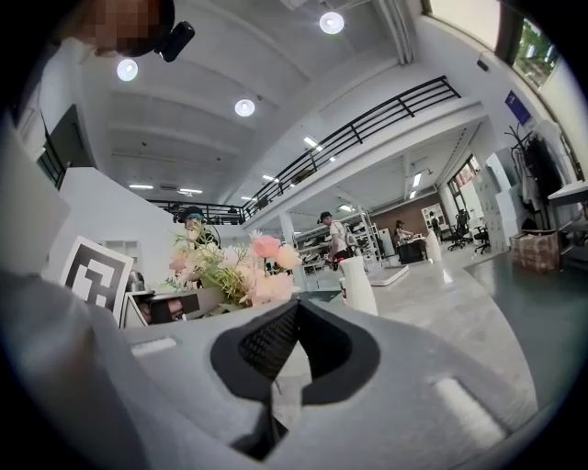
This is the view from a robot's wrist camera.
Of pixel column 400, row 173 and pixel column 288, row 126, the one farther from the camera is pixel column 288, row 126.
Of pixel column 370, row 152 and pixel column 296, row 134, the more distant from the viewpoint is pixel column 296, row 134.
The camera sees pixel column 243, row 191 at a depth of 25 feet.
Pixel column 296, row 185 lies at roughly 13 feet from the camera.
The vector from pixel column 296, row 185 to pixel column 400, row 173 has a length of 11 feet.
The image puts pixel column 243, row 184 at a depth of 23 feet.
The real-world distance between pixel column 370, row 152 and pixel column 288, row 126 is approximately 11 feet.
Going straight from pixel column 243, row 191 to pixel column 243, row 184 covers 2 feet.
